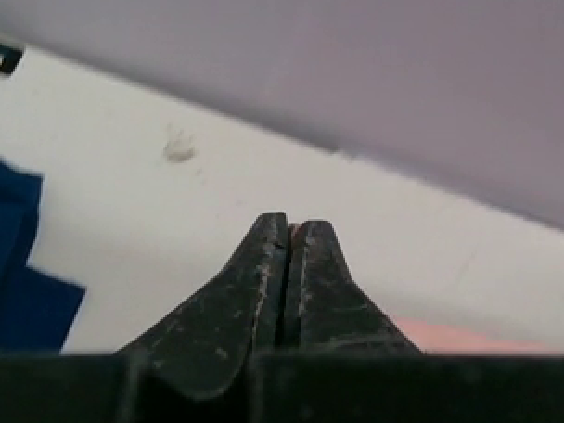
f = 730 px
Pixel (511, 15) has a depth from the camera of 51.2 centimetres.
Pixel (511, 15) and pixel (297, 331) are 48.0 centimetres apart.
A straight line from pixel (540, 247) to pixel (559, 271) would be 2.8 centimetres long.
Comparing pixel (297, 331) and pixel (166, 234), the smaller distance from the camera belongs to pixel (297, 331).
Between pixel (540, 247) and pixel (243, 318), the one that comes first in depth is pixel (243, 318).
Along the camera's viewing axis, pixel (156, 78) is 64.4 centimetres out.
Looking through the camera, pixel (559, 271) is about 69.2 centimetres away.
